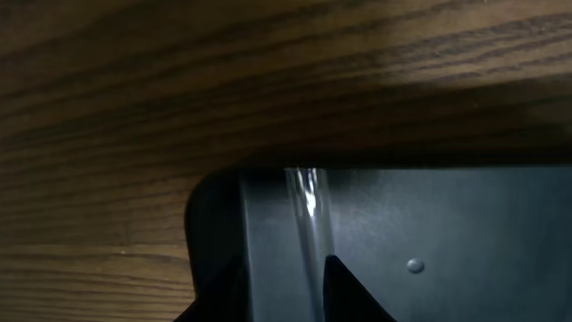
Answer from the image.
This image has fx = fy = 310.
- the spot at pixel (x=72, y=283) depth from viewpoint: 170 mm.
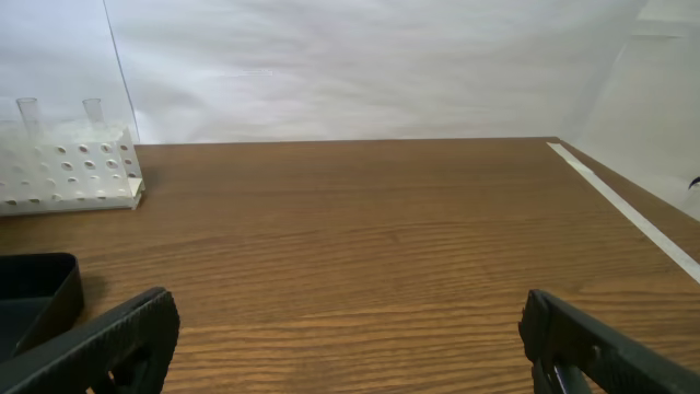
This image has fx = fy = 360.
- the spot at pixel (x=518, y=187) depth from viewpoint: 539 mm.
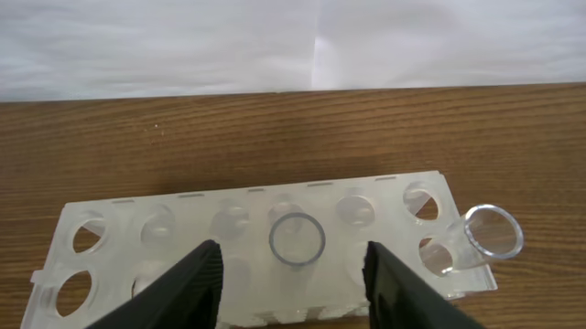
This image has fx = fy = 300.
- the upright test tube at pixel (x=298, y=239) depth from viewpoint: 133 mm.
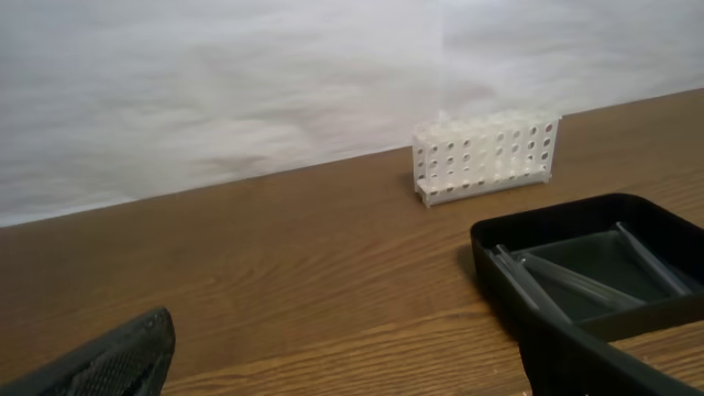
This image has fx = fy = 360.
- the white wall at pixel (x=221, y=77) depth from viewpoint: 551 mm.
